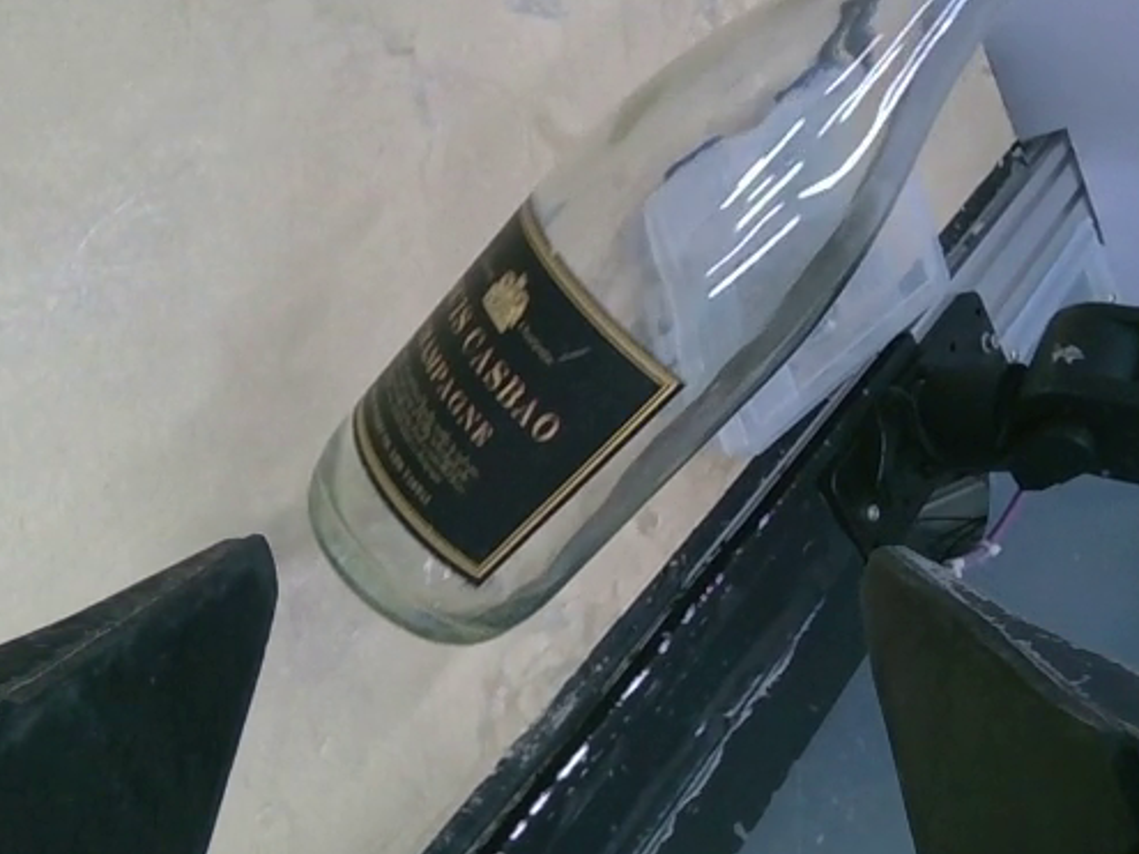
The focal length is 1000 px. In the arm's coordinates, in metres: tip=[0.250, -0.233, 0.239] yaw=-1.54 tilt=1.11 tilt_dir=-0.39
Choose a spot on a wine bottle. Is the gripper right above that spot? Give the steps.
Wine bottle: at (661, 275)
Spot straight below the gripper: (146, 531)
Error right in the image ≈ 0.070 m
Error up in the image ≈ 0.064 m
Image right, in the arm's axes = (cos(yaw), sin(yaw)) = (cos(-1.54), sin(-1.54)) = (0.031, -1.000)
Image up, in the arm's axes = (-sin(yaw), cos(yaw)) = (1.000, 0.031)
Move = error right * image right + error up * image up = 0.070 * (0.031, -1.000) + 0.064 * (1.000, 0.031) = (0.066, -0.068) m
Target = tip + move = (0.250, -0.233) + (0.066, -0.068) = (0.316, -0.301) m
Length of the move = sqrt(0.066^2 + (-0.068)^2) = 0.095 m
Lined up (within 0.02 m)? 0.095 >= 0.02, so no
